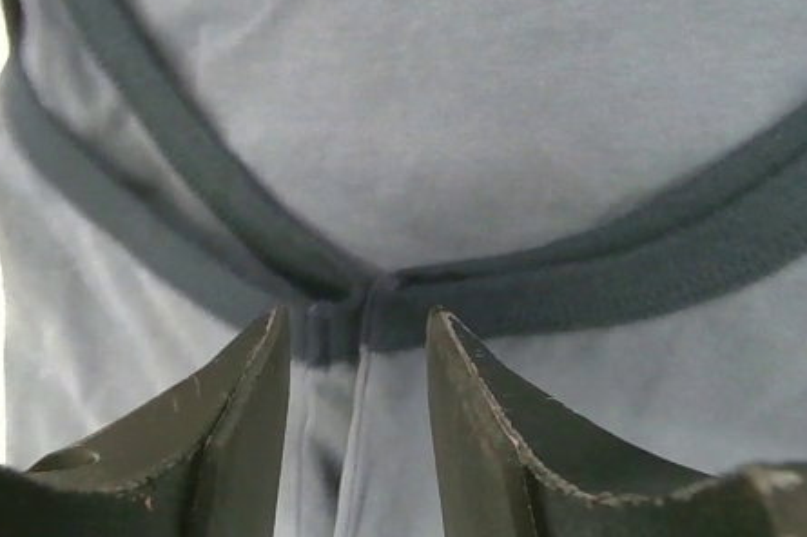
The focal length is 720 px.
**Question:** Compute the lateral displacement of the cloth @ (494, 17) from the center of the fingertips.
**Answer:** From here, 31 millimetres to the right.

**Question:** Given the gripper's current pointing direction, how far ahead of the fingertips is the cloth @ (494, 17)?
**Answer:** The cloth @ (494, 17) is 61 millimetres ahead.

